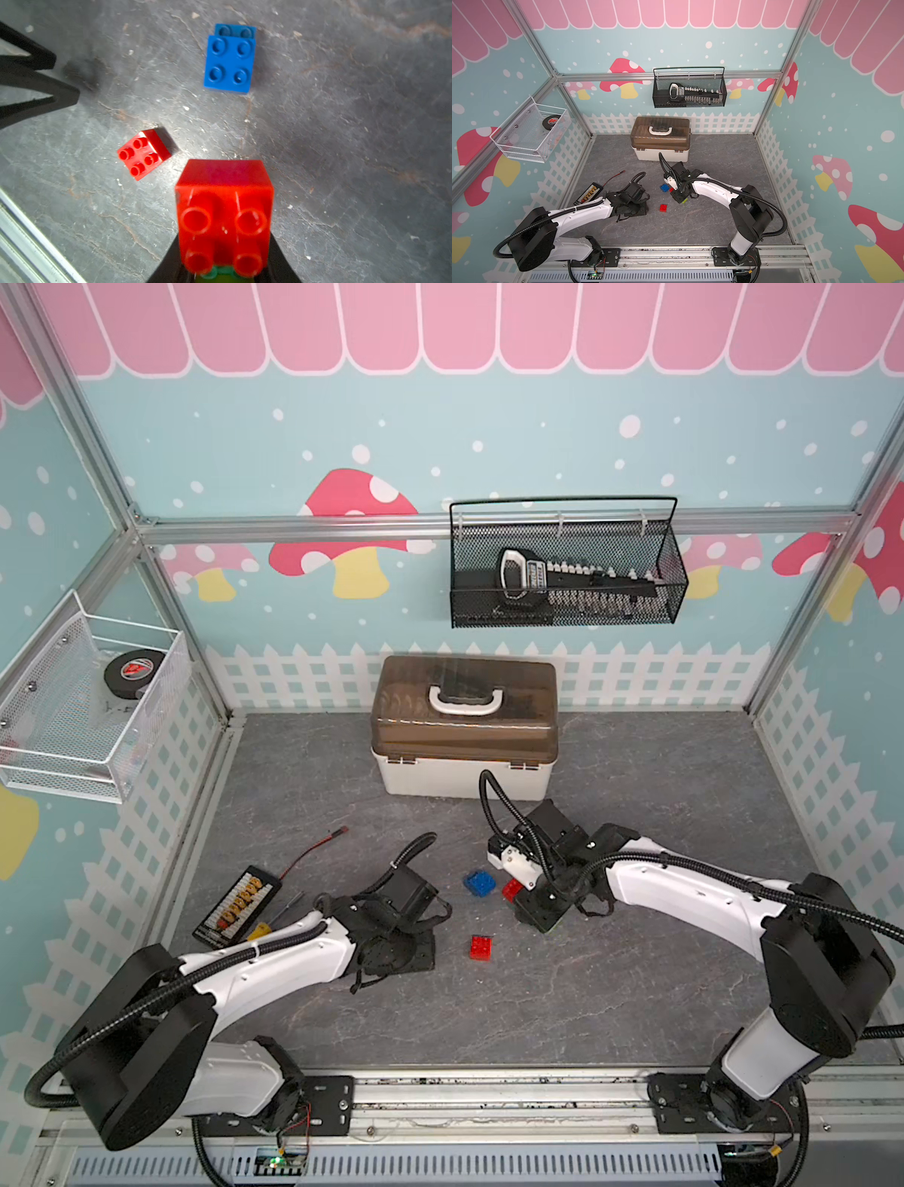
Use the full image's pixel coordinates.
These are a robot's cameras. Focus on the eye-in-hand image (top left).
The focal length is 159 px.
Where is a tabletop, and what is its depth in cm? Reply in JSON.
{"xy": [342, 122], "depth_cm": 13.9}
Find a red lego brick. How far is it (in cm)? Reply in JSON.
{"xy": [223, 196], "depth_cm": 5.7}
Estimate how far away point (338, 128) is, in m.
0.14
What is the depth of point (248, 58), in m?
0.10
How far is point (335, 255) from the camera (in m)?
0.15
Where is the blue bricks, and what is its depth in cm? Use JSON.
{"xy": [229, 63], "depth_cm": 10.3}
